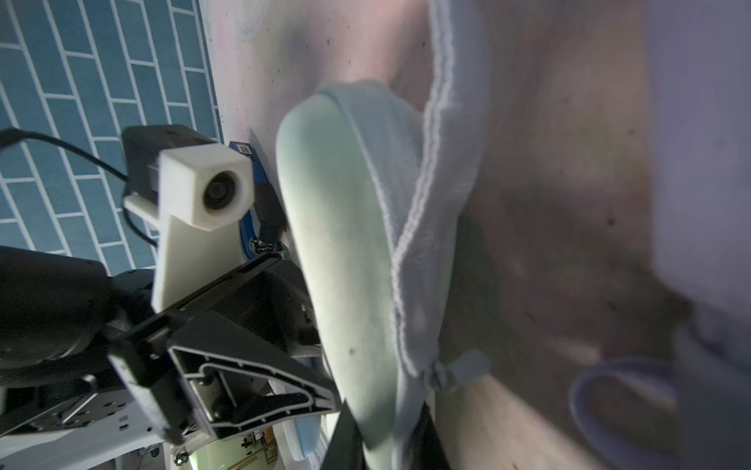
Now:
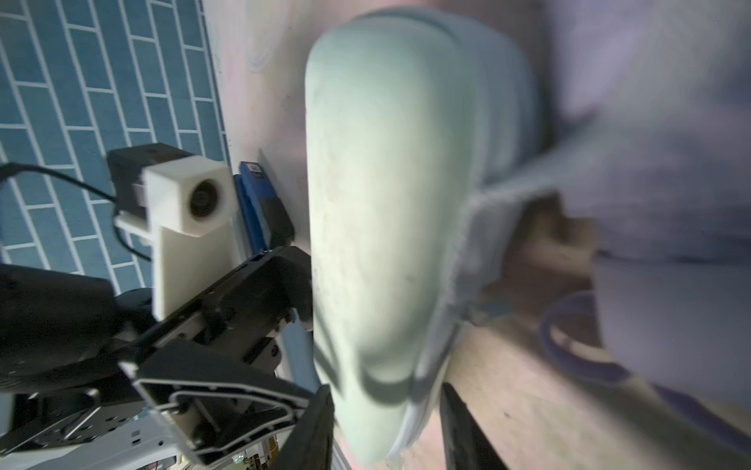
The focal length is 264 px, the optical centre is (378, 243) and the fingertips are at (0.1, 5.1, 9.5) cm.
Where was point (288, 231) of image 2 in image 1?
[279, 222]
